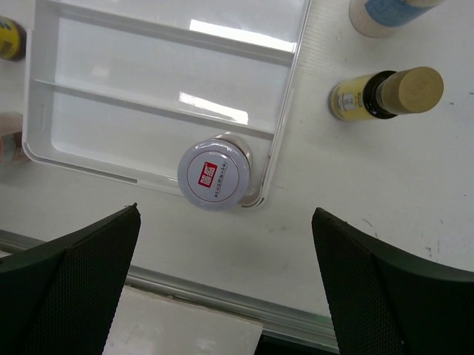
What lateral correction lines the TCP up with the tall bottle @ (374, 18)? Answer: 131 mm right
the depth at the slim yellow bottle @ (384, 95)? Answer: 198 mm
With respect to the gripper, is the slim yellow bottle @ (384, 95) located on the left or on the right? Answer: right
